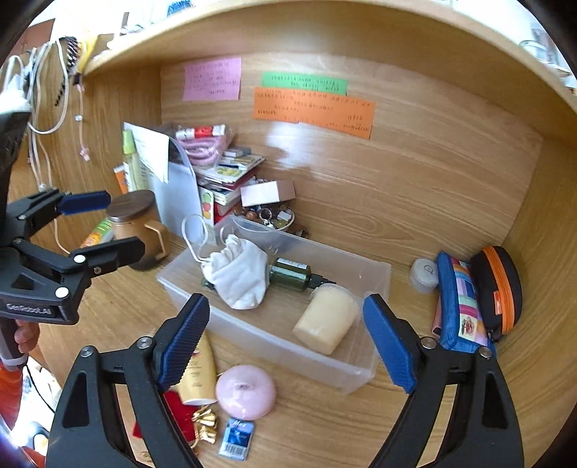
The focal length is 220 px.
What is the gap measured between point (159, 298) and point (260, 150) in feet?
1.02

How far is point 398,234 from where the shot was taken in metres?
0.37

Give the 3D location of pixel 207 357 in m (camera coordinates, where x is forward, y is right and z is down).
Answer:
(0.217, -0.087, 0.133)

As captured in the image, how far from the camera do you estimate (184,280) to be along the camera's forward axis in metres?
0.27

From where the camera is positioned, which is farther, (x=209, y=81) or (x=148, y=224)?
(x=209, y=81)

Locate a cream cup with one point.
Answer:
(326, 322)

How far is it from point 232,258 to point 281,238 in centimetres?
7.8

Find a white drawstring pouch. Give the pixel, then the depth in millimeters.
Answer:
[240,275], 284 millimeters

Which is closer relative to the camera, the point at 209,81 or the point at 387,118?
the point at 387,118

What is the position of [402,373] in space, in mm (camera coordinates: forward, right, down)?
(61, 42, 48)

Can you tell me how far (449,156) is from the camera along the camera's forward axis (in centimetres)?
26.2

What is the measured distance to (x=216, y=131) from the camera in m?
0.35

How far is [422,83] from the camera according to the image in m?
0.22

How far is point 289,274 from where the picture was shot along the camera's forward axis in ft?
1.01

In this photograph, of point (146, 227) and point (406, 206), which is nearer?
point (146, 227)

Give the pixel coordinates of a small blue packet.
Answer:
(236, 437)

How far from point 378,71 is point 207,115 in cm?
33.3

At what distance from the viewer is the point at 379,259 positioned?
1.342 ft

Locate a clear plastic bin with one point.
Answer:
[379, 284]

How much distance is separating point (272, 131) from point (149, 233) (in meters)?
0.27

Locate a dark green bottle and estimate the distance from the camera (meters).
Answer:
[292,275], 0.307 meters

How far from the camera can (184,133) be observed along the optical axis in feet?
1.11

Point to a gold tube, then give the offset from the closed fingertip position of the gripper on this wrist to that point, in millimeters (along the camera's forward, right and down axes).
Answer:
(198, 378), offset (58, -91, 109)
